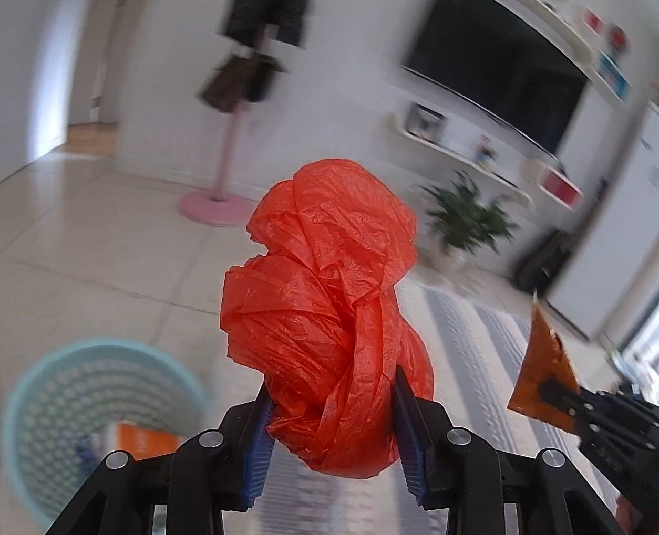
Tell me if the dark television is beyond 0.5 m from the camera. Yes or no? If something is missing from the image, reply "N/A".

yes

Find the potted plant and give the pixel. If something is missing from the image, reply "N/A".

(468,223)

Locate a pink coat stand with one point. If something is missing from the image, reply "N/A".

(226,160)

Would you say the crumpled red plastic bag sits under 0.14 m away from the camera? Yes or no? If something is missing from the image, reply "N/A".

yes

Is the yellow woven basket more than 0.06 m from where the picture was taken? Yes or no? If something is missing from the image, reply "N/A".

N/A

